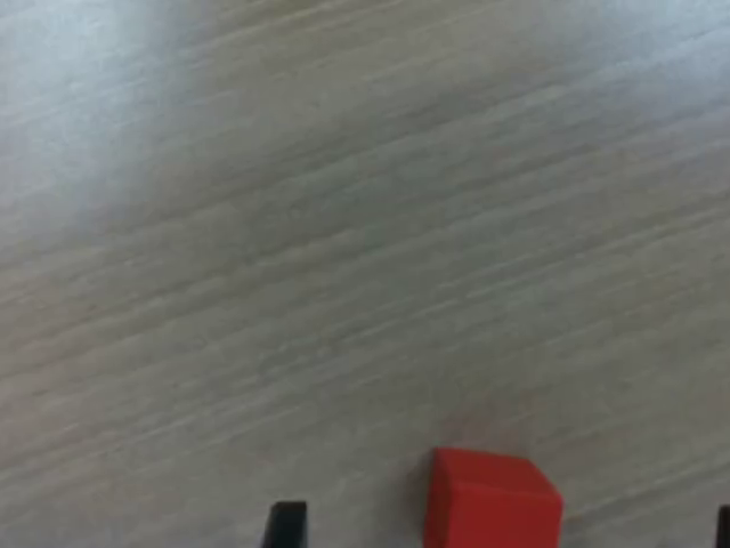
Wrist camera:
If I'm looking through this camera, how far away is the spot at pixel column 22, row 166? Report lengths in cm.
16.9 centimetres
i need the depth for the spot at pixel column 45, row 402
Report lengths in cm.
17.2 centimetres
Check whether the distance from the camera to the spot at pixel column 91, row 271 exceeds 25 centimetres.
no
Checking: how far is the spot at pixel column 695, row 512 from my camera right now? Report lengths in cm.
18.3 centimetres
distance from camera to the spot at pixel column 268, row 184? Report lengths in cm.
17.3 centimetres
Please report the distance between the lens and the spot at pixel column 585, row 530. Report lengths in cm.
18.2 centimetres
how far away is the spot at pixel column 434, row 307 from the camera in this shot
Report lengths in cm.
17.7 centimetres
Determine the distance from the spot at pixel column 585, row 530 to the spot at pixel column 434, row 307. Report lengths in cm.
7.0 centimetres
